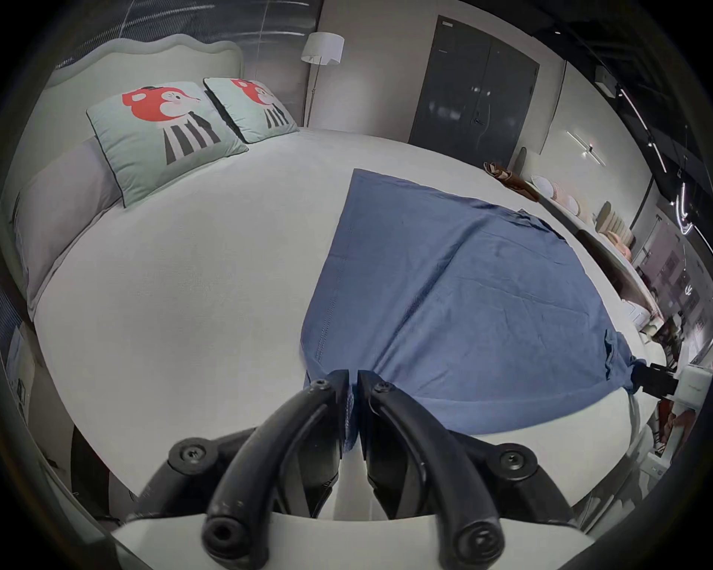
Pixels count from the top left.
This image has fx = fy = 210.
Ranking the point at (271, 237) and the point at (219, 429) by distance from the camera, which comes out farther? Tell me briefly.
the point at (271, 237)
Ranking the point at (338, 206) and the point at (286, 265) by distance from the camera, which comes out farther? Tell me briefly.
the point at (338, 206)
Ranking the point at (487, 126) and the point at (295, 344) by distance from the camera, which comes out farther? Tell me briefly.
the point at (487, 126)
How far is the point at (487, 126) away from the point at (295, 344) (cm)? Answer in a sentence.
The distance is about 324.1 cm.
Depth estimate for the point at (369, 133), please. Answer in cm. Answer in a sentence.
It's about 223.1 cm away.
